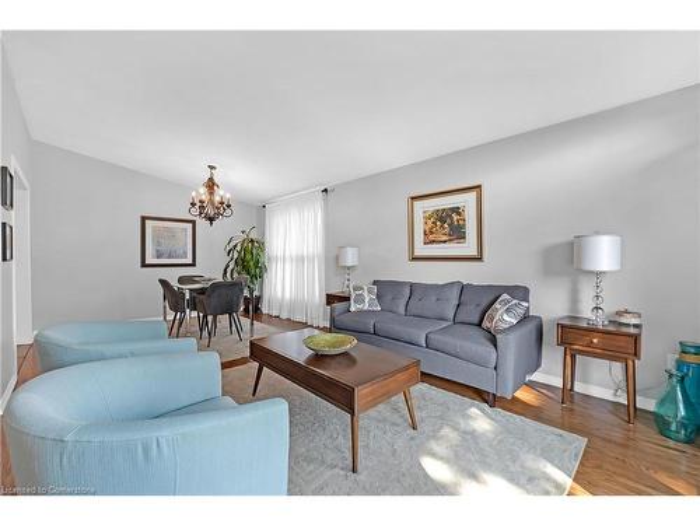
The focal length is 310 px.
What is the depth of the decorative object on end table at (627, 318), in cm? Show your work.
Endpoints: (614, 313), (641, 319)
True size ≈ 20.3 cm
Apparent size = √((641 − 614)² + (319 − 313)²) = 28 px
Depth = focal length × true size ÷ apparent size = 310 × 20.3 ÷ 28 = 224.8 cm
